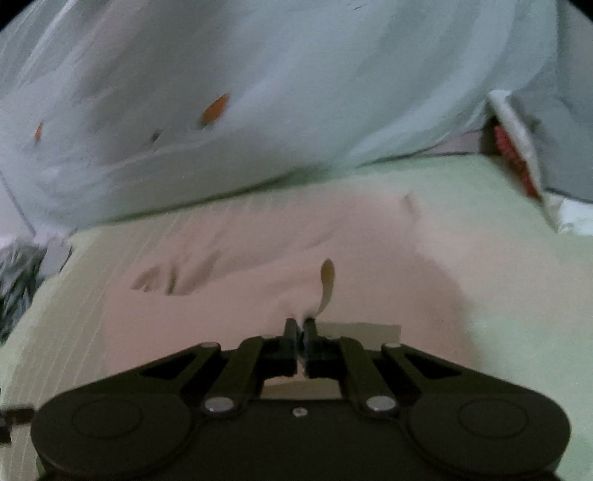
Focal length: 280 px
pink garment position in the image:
<370, 259>
